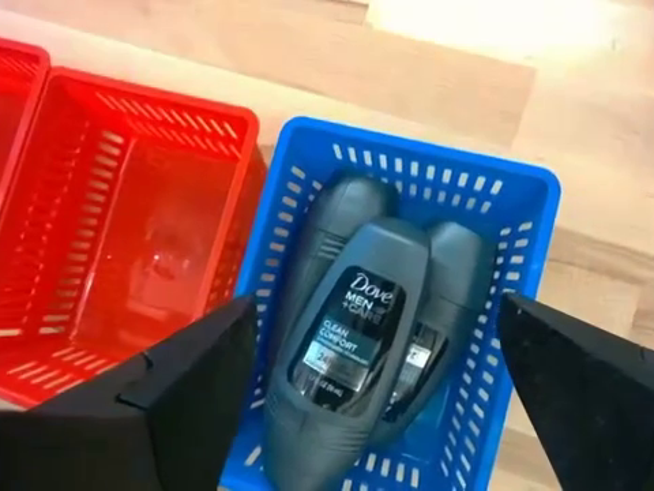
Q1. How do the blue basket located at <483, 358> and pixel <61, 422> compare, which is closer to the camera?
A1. Pixel <61, 422>.

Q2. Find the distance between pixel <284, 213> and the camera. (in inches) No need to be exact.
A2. 8 inches.

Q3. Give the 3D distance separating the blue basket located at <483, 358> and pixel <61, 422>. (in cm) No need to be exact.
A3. 17 centimetres.

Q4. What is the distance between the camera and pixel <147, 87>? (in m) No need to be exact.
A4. 0.20 metres.

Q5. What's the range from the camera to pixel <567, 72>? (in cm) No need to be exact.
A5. 22 centimetres.

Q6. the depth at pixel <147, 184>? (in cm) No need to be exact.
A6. 26 centimetres.

